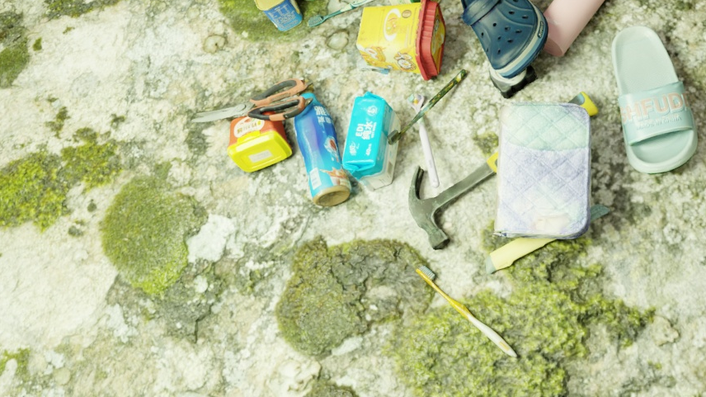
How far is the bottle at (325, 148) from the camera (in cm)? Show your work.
Opposite edges: (304, 92), (336, 205)
True size ≈ 19.0 cm
Size in the image = √((336 − 304)² + (205 − 92)²) = 117 px
Focal length ≈ 760 px
Distance from the camera = focal length × true size ÷ size in the image = 760 × 19.0 ÷ 117 = 123.4 cm
